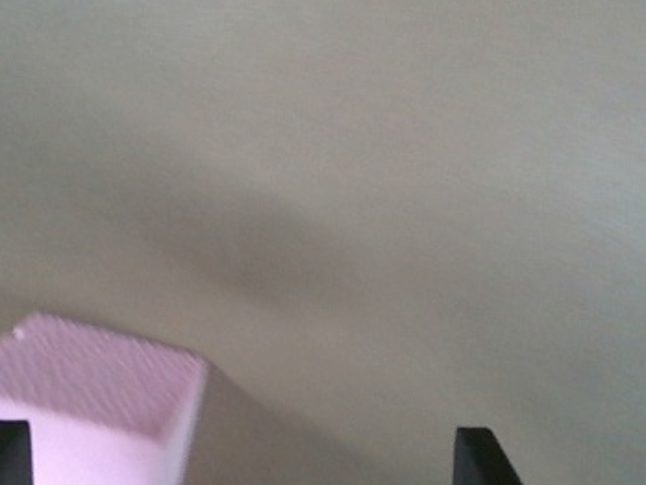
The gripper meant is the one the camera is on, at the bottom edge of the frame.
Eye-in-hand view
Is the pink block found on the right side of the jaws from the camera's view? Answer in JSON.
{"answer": false}

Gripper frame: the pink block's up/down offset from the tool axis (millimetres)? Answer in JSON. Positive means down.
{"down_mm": -2}

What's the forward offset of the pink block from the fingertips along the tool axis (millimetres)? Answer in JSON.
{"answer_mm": 33}

